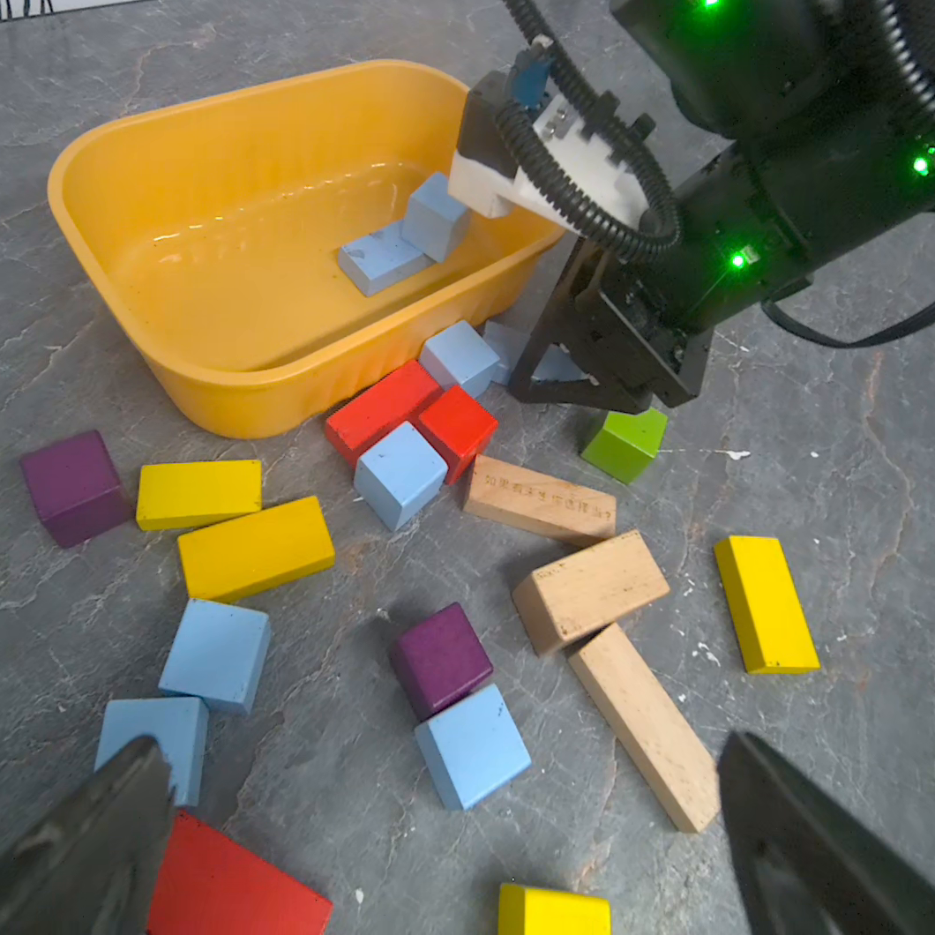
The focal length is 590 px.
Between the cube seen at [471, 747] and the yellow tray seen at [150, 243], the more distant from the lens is the yellow tray.
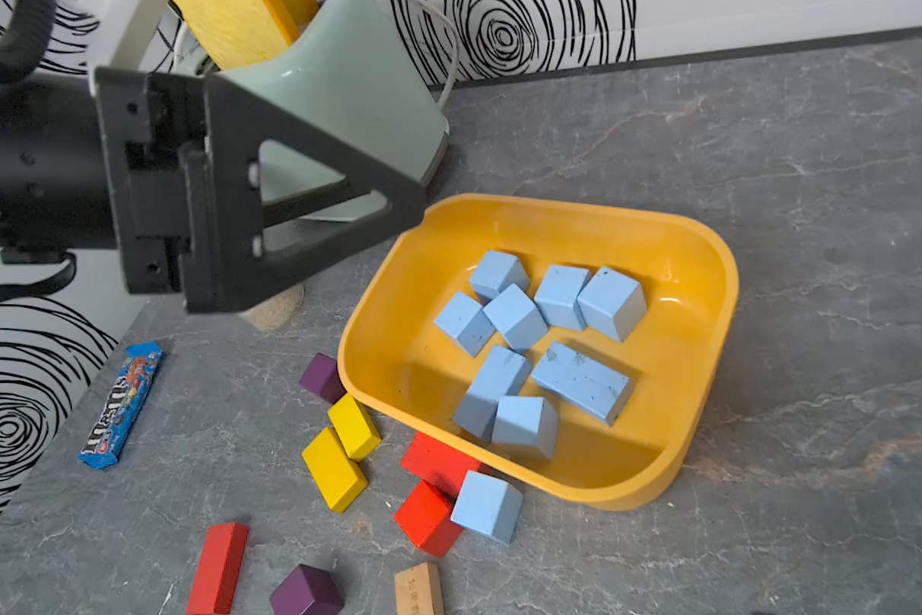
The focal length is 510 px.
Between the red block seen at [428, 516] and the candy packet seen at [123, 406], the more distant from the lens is the candy packet.
